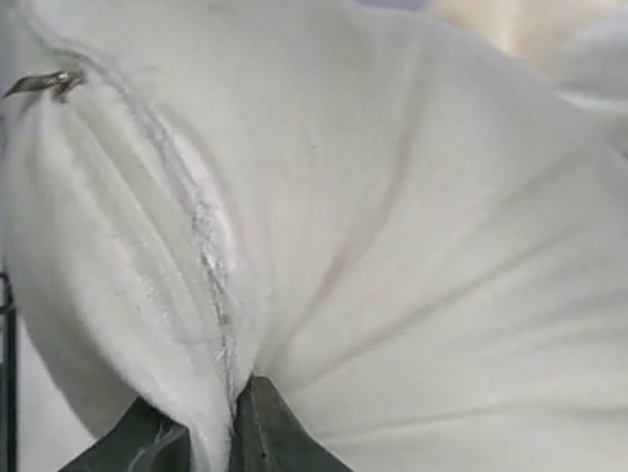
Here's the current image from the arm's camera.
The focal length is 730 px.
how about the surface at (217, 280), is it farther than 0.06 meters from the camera yes
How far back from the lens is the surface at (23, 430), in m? 0.499 meters
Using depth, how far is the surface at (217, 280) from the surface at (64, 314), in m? 0.026 meters
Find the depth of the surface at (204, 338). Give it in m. 0.114 meters
